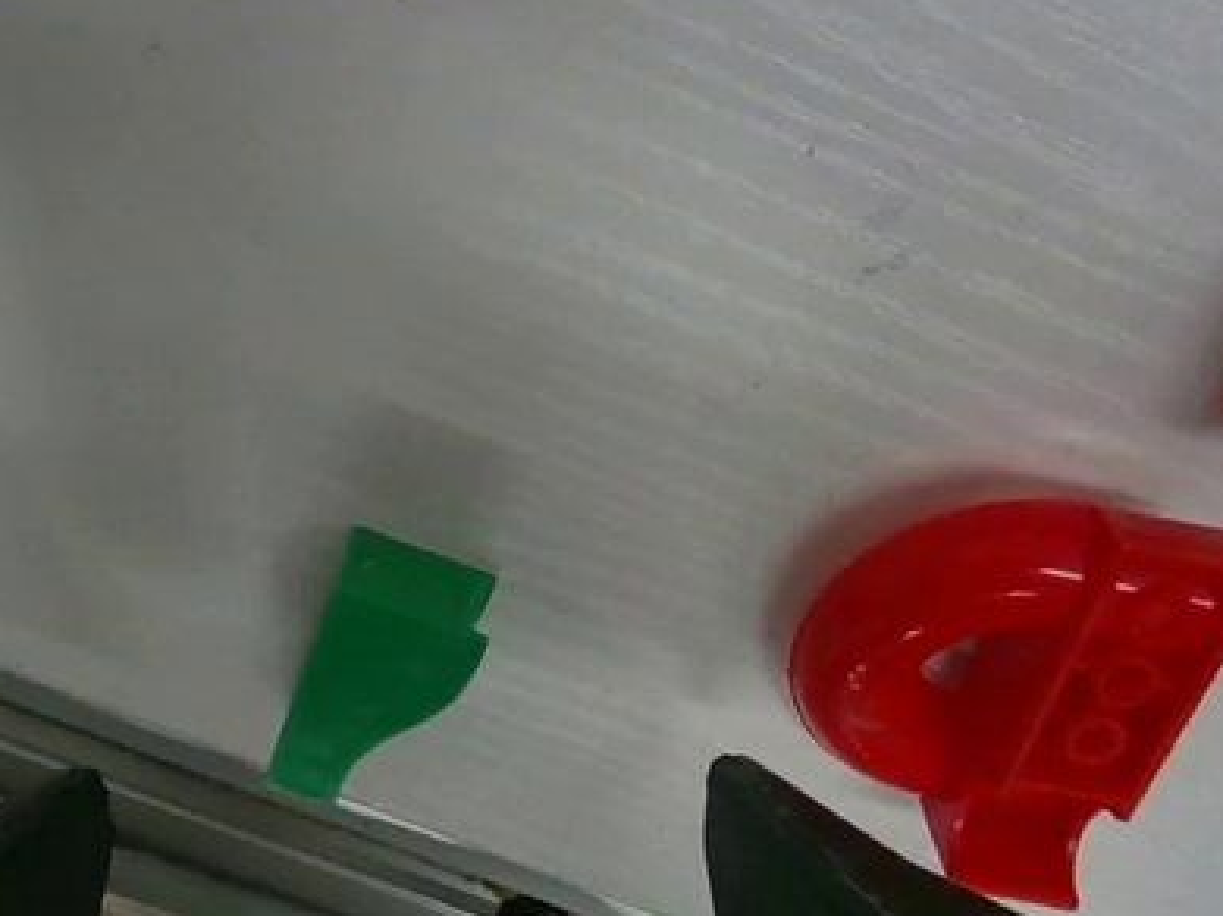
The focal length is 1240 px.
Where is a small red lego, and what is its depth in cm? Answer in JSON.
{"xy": [1011, 663], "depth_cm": 14.0}
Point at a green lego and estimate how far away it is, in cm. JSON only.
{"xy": [396, 647], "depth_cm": 14.5}
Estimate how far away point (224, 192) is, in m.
0.133
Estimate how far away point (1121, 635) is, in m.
0.131
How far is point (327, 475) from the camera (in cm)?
15.0
